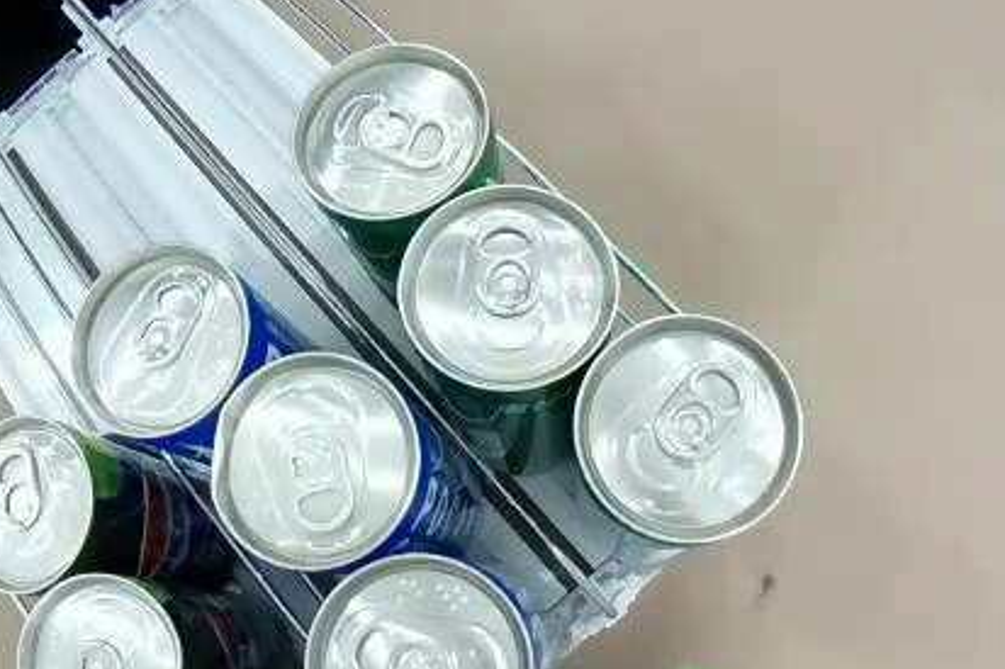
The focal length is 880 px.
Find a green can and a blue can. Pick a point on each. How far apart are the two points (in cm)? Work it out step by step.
Green can: at (392, 132), depth ≈ 21.7 cm
Blue can: at (171, 332), depth ≈ 21.6 cm
Gap across the image ≈ 7.6 cm
Depth gap = 21.7 - 21.6 = 0.1 cm
Straight-line distance = sqrt(gap across the image^2 + depth gap^2) = sqrt(7.6^2 + 0.1^2) = 7.6 cm
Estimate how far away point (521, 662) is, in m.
0.19
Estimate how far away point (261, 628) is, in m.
0.30
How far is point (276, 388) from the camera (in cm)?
20.9
